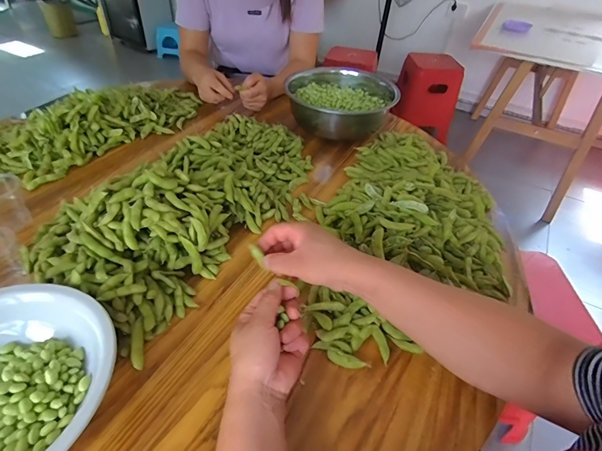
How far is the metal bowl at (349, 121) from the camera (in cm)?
83.6
